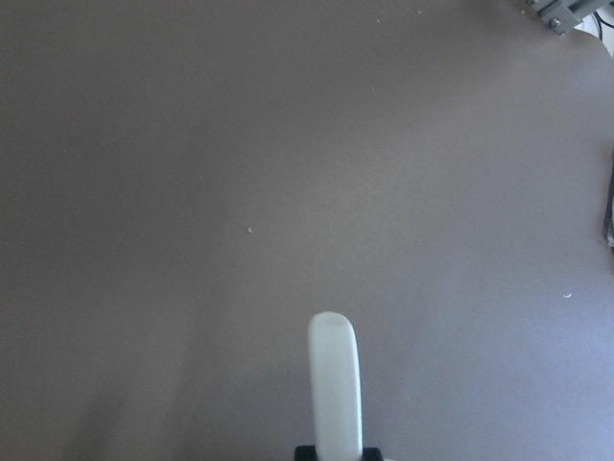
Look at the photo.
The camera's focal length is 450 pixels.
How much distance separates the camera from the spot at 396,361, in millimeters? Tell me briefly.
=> Looking through the camera, the spot at 396,361 is about 281mm away.
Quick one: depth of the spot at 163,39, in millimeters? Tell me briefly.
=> The z-distance from the camera to the spot at 163,39 is 259mm.
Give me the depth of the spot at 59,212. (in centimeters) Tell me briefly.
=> From the viewpoint of this photo, the spot at 59,212 is 21.1cm away.
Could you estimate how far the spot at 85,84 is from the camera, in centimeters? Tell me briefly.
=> Along the camera's viewing axis, the spot at 85,84 is 23.0cm out.
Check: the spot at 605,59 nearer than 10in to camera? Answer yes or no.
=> no
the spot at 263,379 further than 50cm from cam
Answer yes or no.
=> no
